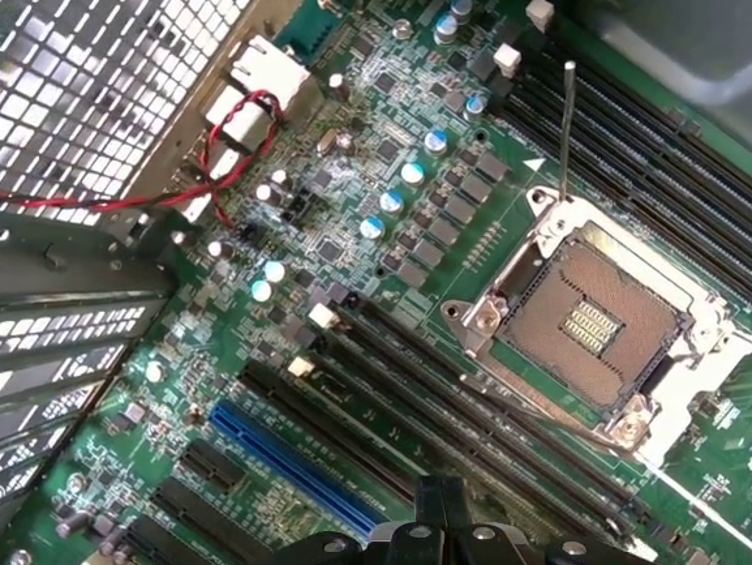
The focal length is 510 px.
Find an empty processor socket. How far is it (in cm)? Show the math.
Pixel: (594, 325)
Endpoints: (531, 281), (651, 367)
Span in the image = sqrt((651 - 531)^2 + (367 - 281)^2) = 148 px
Real span: about 5.8 cm
Distance from the camera = focal length * real span / span in the image = 510 * 5.8 / 148 = 20.0 cm
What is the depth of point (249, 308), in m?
0.21
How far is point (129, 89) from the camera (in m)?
0.15
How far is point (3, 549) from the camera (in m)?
0.22
